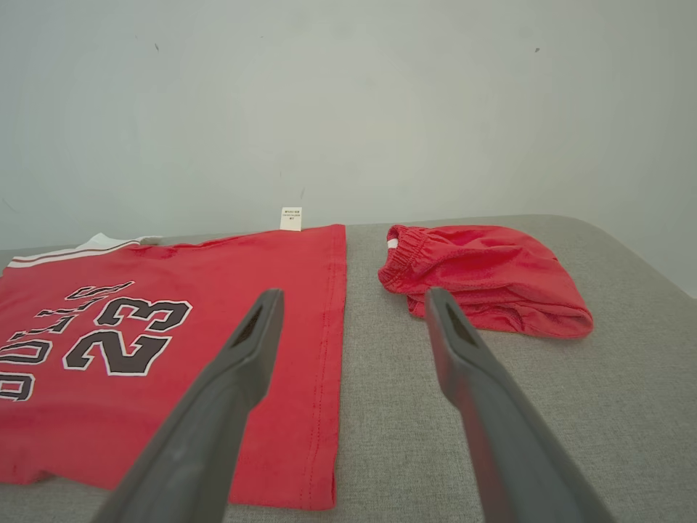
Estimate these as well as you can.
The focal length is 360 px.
Query: Is the surface at (197,49) farther from the camera than the surface at (63,149)?
Result: no
Query: Report the depth value at the surface at (239,346). (in centimetres)
Result: ~8.6 centimeters
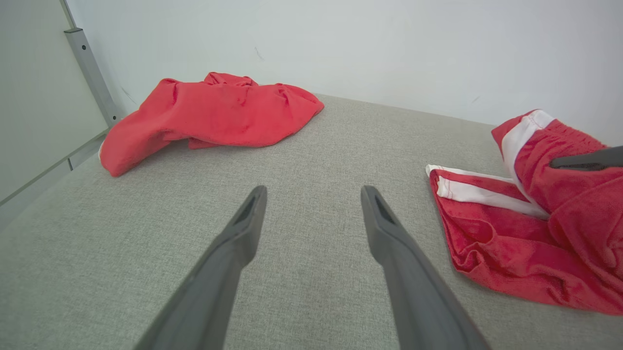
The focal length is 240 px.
Query: Is the surface at (554,12) farther from the camera than the surface at (474,260)?
Result: yes
Query: Report the depth value at the surface at (169,49). (in centimetres)
Result: ~62.3 centimeters
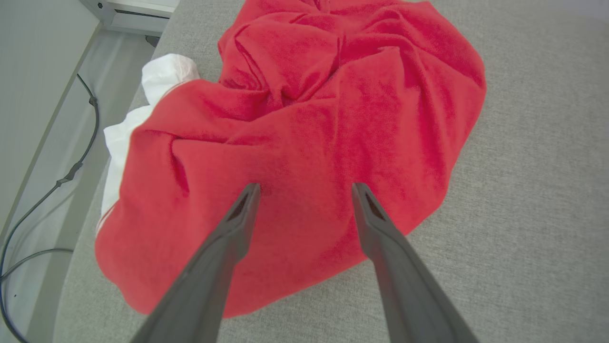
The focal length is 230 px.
Query: Is the surface at (81,22) farther from the camera than the surface at (396,239)?
Result: yes
Query: Report the depth value at the surface at (191,12). (in centimetres)
Result: ~20.9 centimeters
